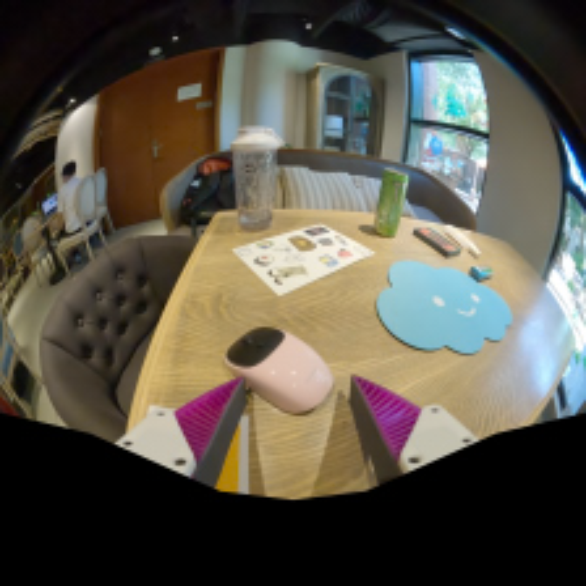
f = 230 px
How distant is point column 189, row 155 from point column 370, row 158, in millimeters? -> 2271 millimeters
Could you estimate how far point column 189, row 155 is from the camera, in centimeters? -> 233.1 centimeters
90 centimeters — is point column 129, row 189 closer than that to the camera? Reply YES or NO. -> NO
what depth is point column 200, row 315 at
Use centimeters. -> 27.0 centimeters
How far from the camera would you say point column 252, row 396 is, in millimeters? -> 191 millimeters
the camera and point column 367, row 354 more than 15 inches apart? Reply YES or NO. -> NO
